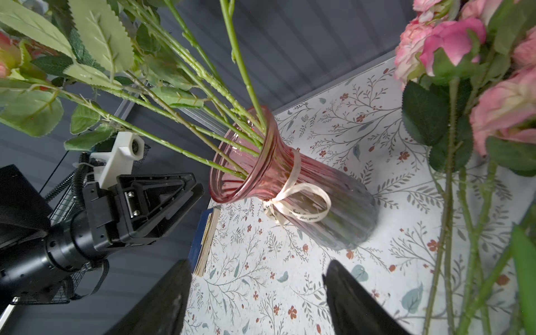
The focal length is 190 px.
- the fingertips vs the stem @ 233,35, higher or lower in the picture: lower
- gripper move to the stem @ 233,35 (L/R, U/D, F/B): left by 1 cm, up by 10 cm and forward by 8 cm
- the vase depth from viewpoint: 23 cm
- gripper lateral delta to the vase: right by 11 cm
